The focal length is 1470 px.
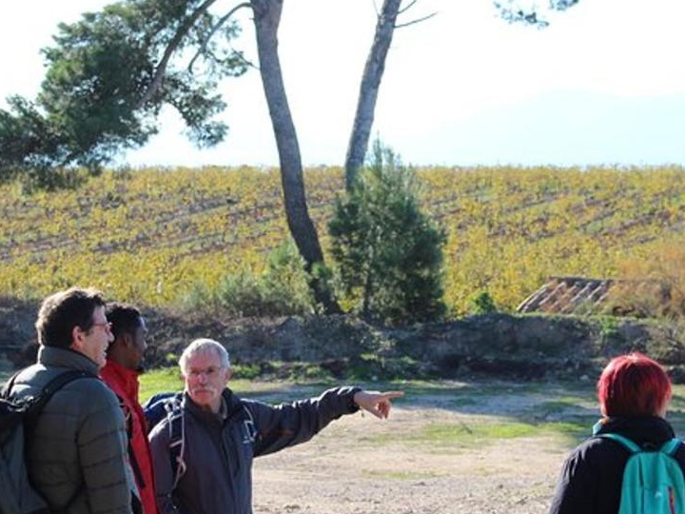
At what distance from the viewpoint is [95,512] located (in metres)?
4.63

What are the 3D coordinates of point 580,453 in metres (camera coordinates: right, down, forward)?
(0.70, 0.58, 4.34)

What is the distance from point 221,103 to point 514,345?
25.2 ft

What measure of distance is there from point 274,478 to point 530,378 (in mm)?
8061

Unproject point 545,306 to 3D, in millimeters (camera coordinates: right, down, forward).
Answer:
(3589, 866, 26006)

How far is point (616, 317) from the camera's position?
74.7ft

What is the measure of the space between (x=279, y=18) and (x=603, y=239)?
1517 centimetres

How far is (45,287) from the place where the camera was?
29.0 meters

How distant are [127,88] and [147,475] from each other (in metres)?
19.4

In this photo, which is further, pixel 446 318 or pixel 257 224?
pixel 257 224

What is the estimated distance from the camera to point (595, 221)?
41397 millimetres

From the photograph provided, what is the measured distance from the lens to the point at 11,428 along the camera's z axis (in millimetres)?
4556

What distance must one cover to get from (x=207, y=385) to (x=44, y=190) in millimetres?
19911

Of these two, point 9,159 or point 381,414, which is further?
point 9,159

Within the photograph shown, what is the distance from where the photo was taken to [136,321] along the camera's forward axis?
5568 millimetres

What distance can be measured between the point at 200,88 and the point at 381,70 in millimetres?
3210

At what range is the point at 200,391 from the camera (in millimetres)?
5560

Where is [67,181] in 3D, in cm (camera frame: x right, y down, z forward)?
(-456, -125, 2445)

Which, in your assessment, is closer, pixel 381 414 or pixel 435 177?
pixel 381 414

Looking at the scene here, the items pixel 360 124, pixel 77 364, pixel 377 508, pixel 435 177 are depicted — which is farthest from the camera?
pixel 435 177

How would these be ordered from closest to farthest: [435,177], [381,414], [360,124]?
[381,414]
[360,124]
[435,177]

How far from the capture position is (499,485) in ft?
40.9

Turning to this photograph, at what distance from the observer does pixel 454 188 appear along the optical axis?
49.3 m
